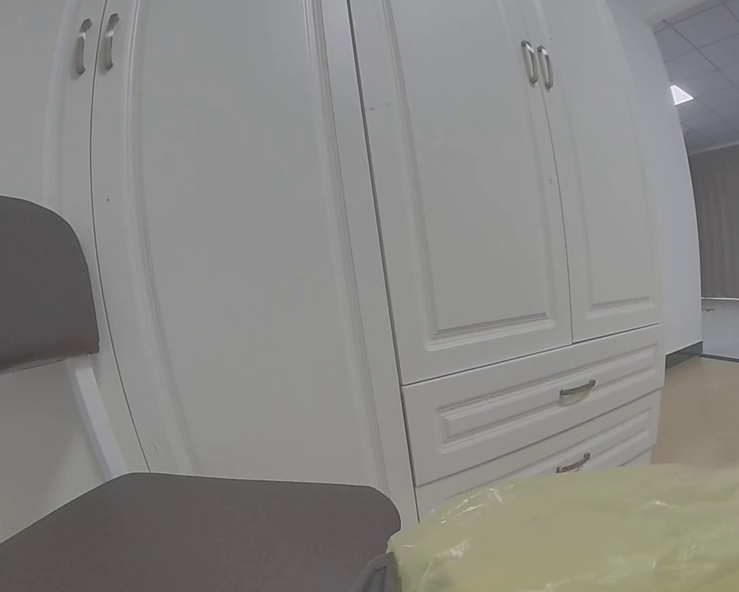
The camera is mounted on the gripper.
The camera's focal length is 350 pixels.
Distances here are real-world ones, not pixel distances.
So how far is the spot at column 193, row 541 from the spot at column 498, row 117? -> 29.9 inches.
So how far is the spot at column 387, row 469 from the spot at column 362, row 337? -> 8.8 inches.
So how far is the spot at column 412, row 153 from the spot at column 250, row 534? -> 21.9 inches.
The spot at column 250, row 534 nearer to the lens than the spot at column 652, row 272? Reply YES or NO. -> YES.
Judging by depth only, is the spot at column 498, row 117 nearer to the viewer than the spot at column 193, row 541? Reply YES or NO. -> NO.
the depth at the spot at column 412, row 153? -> 22.2 inches.
